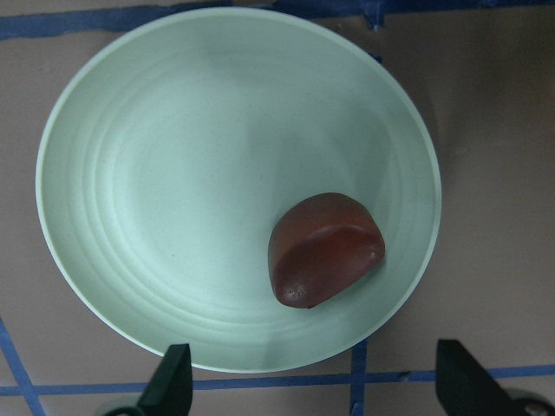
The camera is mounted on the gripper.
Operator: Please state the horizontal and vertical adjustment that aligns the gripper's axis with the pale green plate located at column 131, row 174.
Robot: Left: 9.2 centimetres / up: 6.9 centimetres.
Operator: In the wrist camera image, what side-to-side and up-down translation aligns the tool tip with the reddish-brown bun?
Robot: Right: 1.0 centimetres / up: 3.4 centimetres.
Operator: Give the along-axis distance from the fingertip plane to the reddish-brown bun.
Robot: 3.7 centimetres.
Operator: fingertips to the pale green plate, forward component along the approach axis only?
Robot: 6.2 centimetres.
